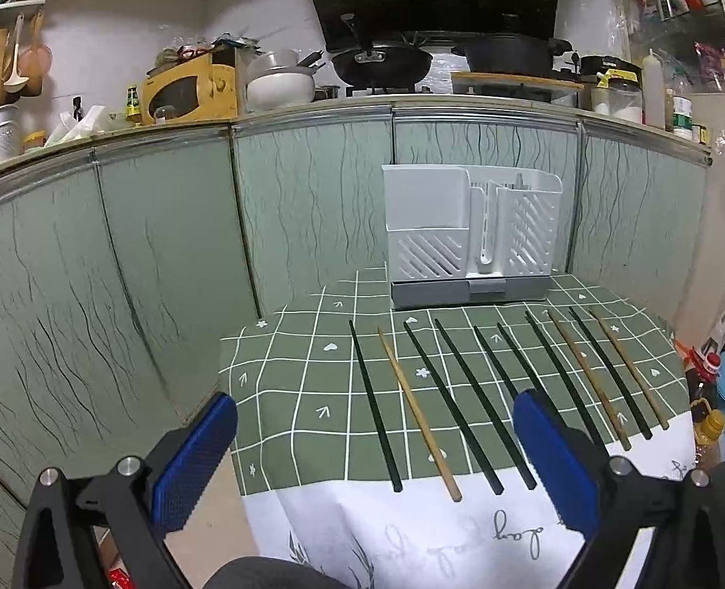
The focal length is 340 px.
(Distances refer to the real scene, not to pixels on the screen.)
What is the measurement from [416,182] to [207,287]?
63.7cm

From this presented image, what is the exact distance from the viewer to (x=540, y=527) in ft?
0.542

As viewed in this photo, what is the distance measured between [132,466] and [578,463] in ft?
0.369

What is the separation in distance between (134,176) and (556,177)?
744 millimetres

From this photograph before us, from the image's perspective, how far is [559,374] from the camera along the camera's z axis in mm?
305

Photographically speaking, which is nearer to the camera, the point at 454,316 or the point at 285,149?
the point at 454,316

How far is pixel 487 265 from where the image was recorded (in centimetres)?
43.2

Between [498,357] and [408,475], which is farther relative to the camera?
[498,357]

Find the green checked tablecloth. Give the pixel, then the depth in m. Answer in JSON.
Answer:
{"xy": [288, 379], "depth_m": 0.328}

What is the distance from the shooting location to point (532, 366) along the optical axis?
0.322 metres

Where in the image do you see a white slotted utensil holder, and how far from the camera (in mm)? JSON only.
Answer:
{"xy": [470, 238], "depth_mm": 413}

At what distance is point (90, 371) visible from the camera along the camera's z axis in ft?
1.487

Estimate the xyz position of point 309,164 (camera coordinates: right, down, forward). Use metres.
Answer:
(-0.137, -0.331, 0.802)

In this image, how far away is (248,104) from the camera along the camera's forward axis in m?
0.781

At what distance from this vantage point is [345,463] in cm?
23.8

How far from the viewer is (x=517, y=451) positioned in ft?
0.763

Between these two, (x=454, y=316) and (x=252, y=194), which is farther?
(x=252, y=194)

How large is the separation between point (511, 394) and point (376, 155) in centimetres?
64.1

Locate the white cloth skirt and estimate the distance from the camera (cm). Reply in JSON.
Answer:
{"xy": [429, 542], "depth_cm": 17.3}

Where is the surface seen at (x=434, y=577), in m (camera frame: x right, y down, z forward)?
(0.044, 0.179, 0.152)
